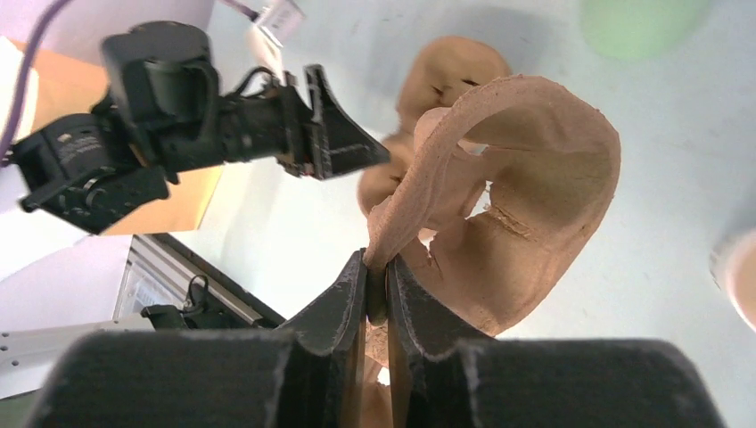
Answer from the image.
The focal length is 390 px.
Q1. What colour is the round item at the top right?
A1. Pale green

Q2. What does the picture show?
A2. A black gripper holds a brown, moulded carrier above a pale table, with another black gripper and a similar brown item nearby.

Q3. left shift needed to align gripper with the pulp cup carrier seen at <535, 178>? (yes/no)
A3. no

Q4. left or right to line up w/ the green cup seen at <637, 23>?
A4. Should be right.

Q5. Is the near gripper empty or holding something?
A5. It is holding a brown moulded carrier.

